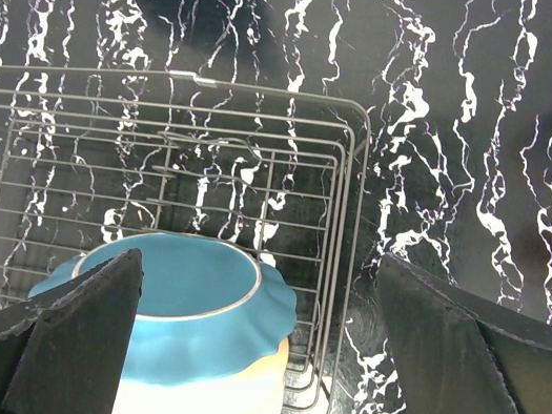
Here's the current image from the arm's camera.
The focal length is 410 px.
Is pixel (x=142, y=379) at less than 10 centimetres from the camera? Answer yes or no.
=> No
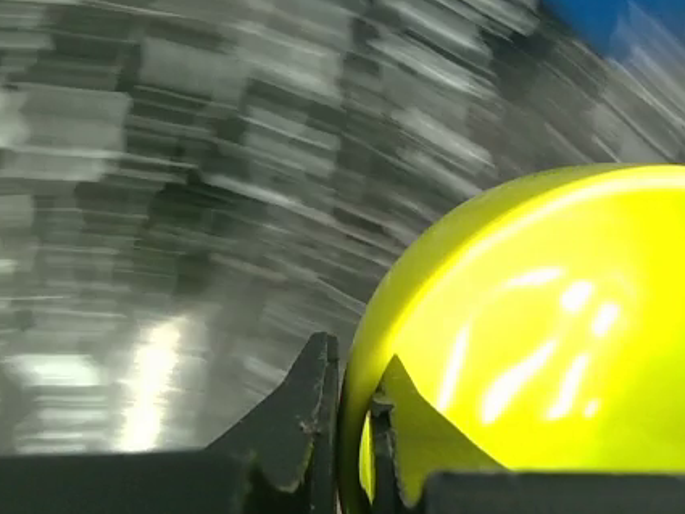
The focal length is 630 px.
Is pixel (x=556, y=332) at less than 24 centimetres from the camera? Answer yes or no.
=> Yes
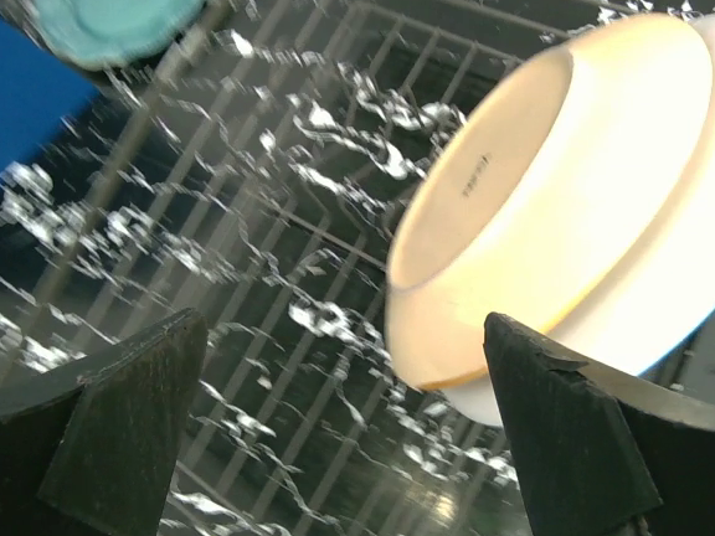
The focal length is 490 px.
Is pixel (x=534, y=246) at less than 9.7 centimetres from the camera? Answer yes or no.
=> No
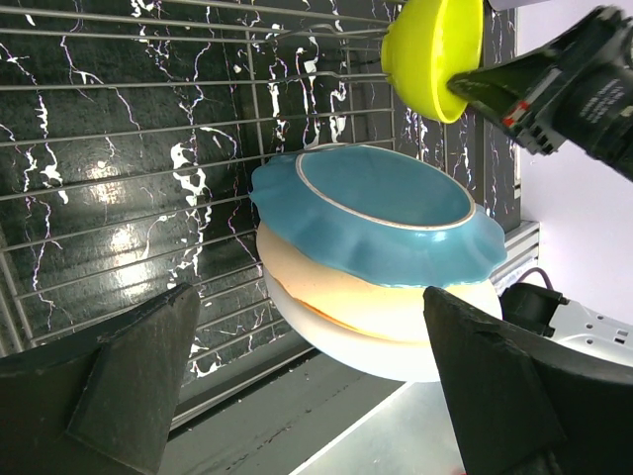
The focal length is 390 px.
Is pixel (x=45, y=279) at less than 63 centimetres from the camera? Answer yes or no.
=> Yes
